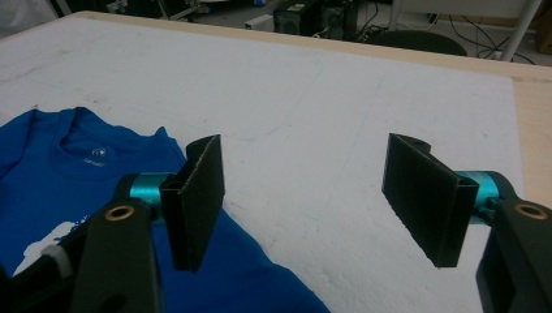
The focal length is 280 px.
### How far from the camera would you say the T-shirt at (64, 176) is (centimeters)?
The T-shirt at (64, 176) sits about 24.2 centimeters away.

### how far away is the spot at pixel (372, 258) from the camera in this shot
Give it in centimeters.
17.2 centimeters, roughly.

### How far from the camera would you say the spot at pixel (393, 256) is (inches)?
That's 6.8 inches.

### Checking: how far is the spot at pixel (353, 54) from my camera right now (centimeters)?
Around 37.0 centimeters.

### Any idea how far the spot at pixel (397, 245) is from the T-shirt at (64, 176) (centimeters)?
approx 26.9 centimeters

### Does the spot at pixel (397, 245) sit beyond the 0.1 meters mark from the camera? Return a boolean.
true

